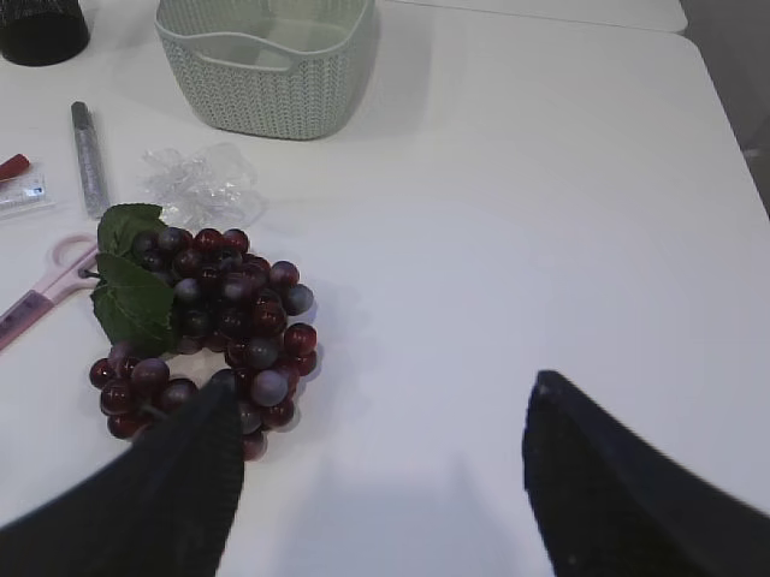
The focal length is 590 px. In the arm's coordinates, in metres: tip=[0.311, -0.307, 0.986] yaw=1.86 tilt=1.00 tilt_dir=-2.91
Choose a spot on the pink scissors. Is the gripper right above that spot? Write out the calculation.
Pink scissors: pixel (63, 279)
Spot straight below the gripper: (339, 545)
Offset right in the picture ≈ -0.184 m
Offset up in the picture ≈ 0.161 m
Picture right, in the arm's axes = (cos(yaw), sin(yaw)) = (cos(1.86), sin(1.86)) = (-0.285, 0.958)
Picture up, in the arm's axes = (-sin(yaw), cos(yaw)) = (-0.958, -0.285)
Move = offset right · picture right + offset up · picture up = -0.184 · (-0.285, 0.958) + 0.161 · (-0.958, -0.285) = (-0.102, -0.222) m
New position = tip + move = (0.311, -0.307) + (-0.102, -0.222) = (0.209, -0.529) m
Length of the move = √((-0.102)² + (-0.222)²) = 0.244 m
Lined up (within 0.02 m)? 0.244 ≥ 0.02, so no
